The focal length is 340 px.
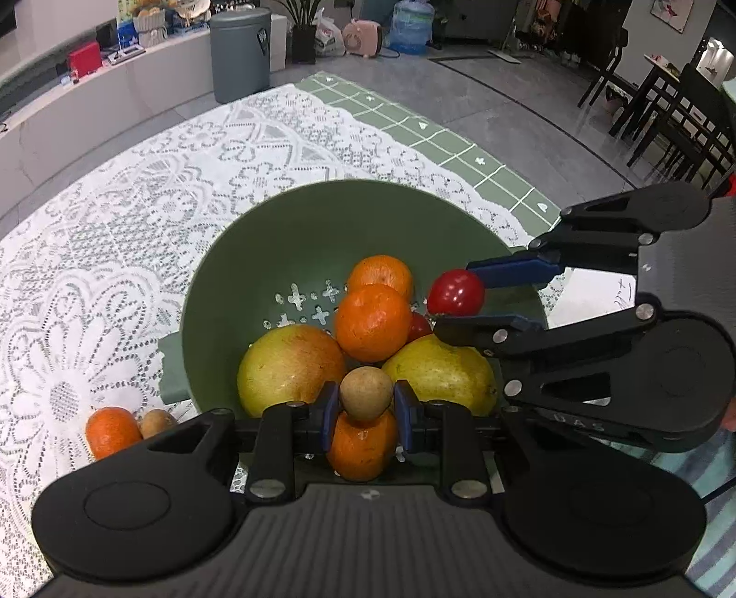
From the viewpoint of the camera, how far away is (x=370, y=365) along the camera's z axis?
20.8 cm

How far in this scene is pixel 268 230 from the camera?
0.203 metres

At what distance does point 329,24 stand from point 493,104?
1.020 meters

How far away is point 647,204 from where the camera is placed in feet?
0.384

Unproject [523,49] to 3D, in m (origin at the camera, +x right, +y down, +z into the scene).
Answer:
(1.758, -2.941, 2.798)

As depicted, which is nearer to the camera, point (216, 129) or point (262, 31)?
point (216, 129)

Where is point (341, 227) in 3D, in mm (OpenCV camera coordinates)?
(-20, -56, 235)

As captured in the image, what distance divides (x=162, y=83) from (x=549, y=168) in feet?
5.528

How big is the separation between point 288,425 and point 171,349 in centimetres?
8.4

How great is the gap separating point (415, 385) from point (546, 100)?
8.283ft

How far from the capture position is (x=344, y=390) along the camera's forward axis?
0.150 metres

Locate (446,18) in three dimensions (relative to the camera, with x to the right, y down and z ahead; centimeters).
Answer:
(55.7, -208.6, 177.6)

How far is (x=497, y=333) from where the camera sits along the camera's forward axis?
143 mm

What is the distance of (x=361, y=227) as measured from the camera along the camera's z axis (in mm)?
238

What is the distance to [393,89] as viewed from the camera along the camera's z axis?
1427mm

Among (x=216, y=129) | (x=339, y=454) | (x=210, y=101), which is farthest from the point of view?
(x=210, y=101)

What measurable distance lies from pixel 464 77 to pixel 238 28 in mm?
1400

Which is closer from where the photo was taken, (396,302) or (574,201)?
(396,302)

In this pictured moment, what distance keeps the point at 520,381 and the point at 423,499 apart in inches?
3.05

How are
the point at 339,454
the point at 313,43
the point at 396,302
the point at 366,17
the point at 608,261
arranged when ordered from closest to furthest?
the point at 608,261
the point at 339,454
the point at 396,302
the point at 313,43
the point at 366,17

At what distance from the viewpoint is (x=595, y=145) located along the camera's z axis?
1.591m

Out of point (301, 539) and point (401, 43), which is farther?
point (401, 43)

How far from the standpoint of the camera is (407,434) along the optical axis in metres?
0.102
